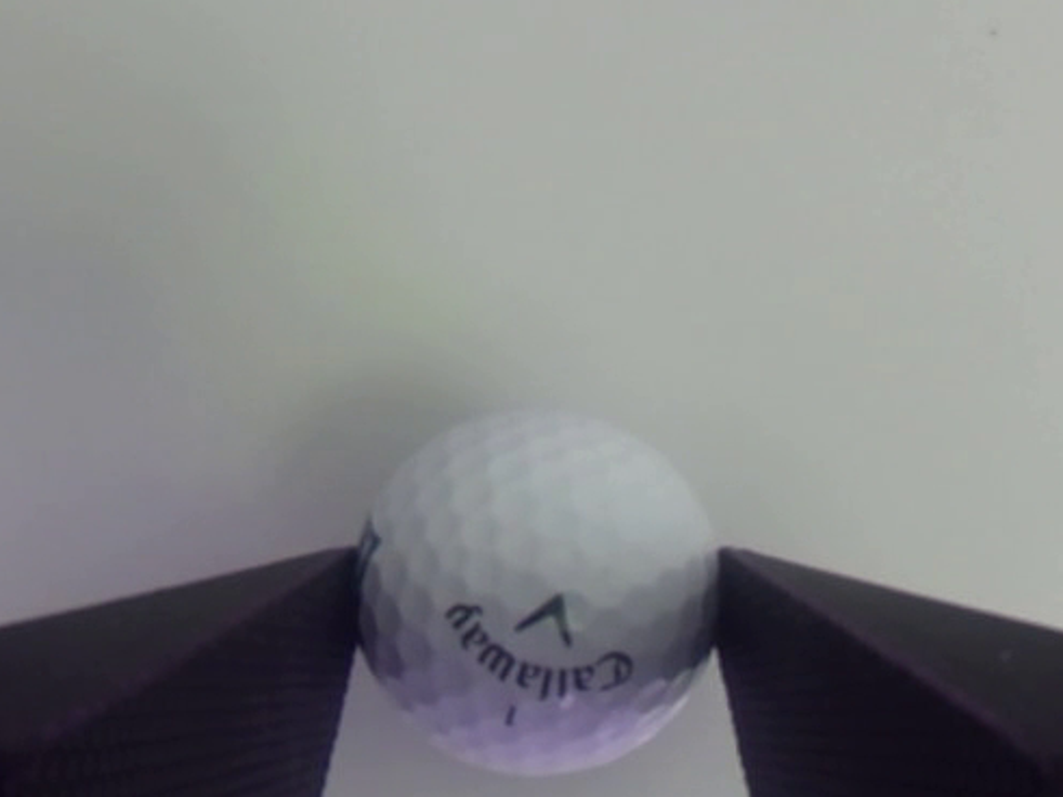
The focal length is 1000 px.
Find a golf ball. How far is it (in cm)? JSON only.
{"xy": [537, 590], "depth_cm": 12.0}
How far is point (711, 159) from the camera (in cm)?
17.2
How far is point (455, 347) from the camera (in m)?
0.16
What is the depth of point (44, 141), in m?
0.18
